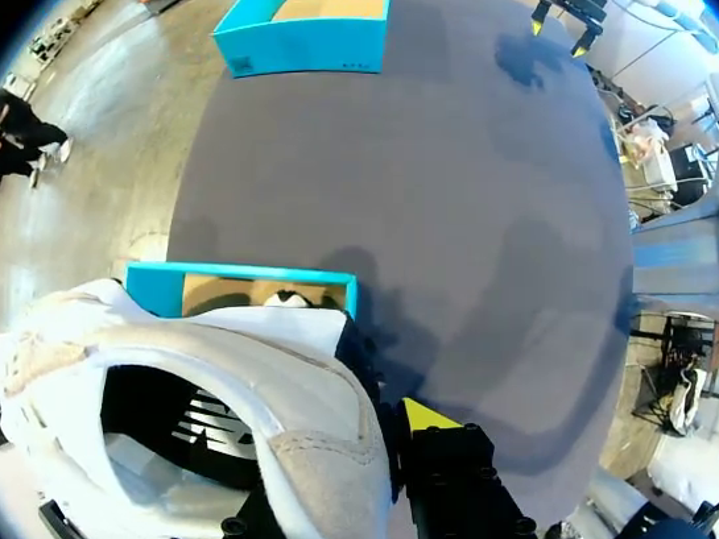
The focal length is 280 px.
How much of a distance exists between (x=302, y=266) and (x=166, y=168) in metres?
1.427

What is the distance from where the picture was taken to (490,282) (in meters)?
0.413

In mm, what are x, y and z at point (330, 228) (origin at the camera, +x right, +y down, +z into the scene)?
(-44, -62, 416)

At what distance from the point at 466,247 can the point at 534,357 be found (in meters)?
0.235

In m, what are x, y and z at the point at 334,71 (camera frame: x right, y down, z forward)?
(-0.056, -0.389, 0.445)

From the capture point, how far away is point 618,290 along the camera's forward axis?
1.366 ft

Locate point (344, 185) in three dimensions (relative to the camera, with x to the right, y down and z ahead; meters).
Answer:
(-0.024, -0.132, 0.423)

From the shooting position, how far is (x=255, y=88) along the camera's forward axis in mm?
440

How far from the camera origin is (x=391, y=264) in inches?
16.24

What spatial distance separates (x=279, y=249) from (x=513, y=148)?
1.510 feet

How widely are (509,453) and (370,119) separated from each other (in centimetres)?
66.6

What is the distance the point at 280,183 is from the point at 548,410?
633mm

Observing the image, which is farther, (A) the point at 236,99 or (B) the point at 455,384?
(A) the point at 236,99

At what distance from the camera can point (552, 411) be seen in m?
0.392

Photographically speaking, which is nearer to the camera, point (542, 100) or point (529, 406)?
point (529, 406)

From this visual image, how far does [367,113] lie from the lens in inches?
17.19

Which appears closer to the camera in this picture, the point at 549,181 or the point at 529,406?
the point at 529,406

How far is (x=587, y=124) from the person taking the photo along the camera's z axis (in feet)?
1.490

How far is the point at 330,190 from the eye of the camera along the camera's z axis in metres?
0.421

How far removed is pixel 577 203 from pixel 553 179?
7.4 centimetres

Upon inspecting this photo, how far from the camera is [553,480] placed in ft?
1.230
